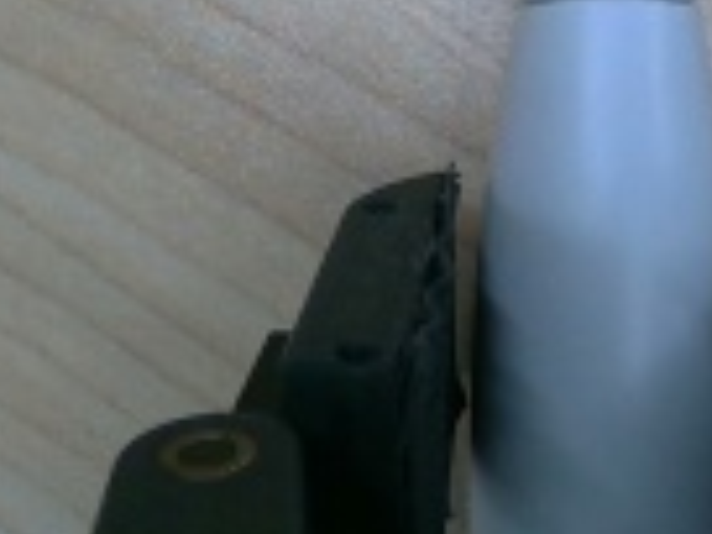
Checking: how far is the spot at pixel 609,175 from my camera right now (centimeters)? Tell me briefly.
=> 8.1 cm or so.
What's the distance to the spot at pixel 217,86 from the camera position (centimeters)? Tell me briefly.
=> Close to 11.6 cm.
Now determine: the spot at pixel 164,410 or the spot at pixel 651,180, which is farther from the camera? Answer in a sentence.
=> The spot at pixel 164,410 is more distant.
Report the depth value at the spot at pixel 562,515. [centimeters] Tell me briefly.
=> 8.3 cm, roughly.
